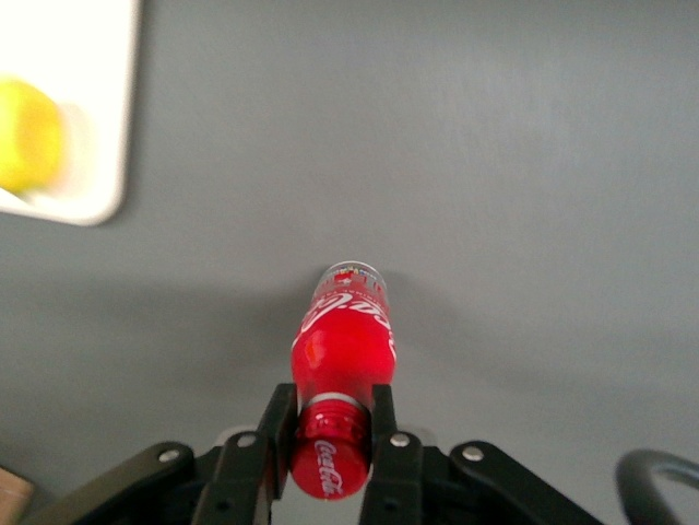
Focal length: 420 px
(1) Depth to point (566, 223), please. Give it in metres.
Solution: It's about 0.35 metres away.
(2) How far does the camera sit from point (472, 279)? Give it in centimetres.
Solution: It's 35 centimetres away.
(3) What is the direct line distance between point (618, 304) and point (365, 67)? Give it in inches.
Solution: 11 inches or so.
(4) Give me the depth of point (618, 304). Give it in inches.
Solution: Looks like 14 inches.
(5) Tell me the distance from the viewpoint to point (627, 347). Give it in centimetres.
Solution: Around 36 centimetres.
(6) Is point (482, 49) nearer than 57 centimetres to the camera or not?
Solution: yes
